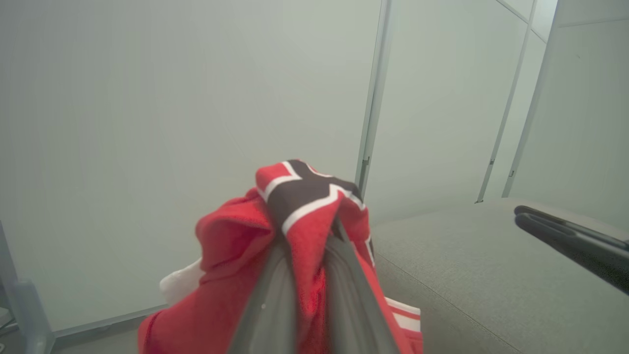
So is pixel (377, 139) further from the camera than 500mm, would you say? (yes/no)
yes
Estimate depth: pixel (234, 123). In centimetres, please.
63.3cm
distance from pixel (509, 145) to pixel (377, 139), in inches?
39.1in
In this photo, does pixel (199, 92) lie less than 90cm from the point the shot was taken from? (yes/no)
yes
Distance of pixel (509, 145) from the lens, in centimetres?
136.6cm
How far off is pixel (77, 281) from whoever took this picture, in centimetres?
54.2cm
